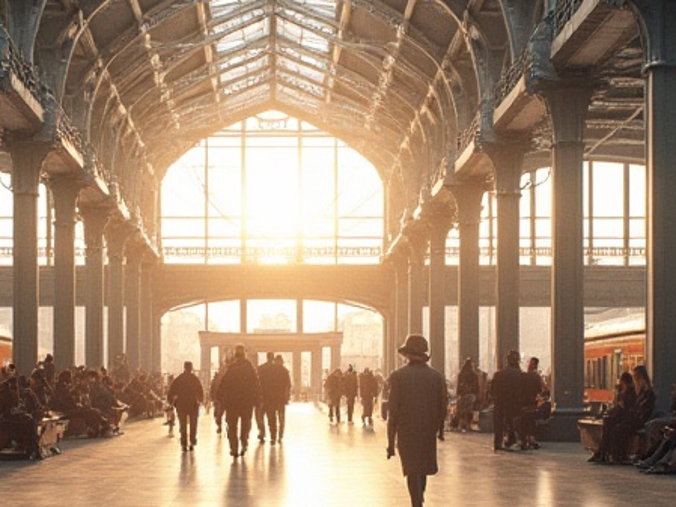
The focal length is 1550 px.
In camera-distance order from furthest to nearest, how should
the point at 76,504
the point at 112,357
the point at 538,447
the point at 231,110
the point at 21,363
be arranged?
the point at 231,110, the point at 112,357, the point at 21,363, the point at 538,447, the point at 76,504

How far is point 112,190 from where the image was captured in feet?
159

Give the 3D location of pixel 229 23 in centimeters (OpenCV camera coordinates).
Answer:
(-338, -716, 4789)

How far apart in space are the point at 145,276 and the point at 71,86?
21834 mm

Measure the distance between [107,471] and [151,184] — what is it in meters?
45.3

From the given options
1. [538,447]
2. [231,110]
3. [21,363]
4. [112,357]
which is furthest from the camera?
[231,110]

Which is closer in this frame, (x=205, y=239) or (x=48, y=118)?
(x=48, y=118)

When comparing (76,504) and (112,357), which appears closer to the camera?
(76,504)

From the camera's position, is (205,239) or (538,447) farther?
(205,239)

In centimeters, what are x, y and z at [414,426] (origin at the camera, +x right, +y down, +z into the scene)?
(58, 132, 1186)

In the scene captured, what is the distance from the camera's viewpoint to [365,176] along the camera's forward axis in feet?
219

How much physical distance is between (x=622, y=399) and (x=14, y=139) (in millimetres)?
17839

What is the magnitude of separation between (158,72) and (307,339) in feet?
71.5

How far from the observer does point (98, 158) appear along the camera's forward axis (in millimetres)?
48354

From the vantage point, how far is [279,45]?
5307 centimetres

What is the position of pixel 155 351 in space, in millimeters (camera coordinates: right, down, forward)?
(-7837, 4200, 66220)

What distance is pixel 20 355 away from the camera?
108 ft

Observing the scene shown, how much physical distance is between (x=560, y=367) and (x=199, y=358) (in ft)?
166

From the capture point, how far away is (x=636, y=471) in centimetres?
1941

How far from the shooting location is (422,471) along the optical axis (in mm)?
11775

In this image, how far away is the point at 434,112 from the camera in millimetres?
51377

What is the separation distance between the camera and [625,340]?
119ft

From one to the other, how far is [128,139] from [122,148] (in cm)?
91
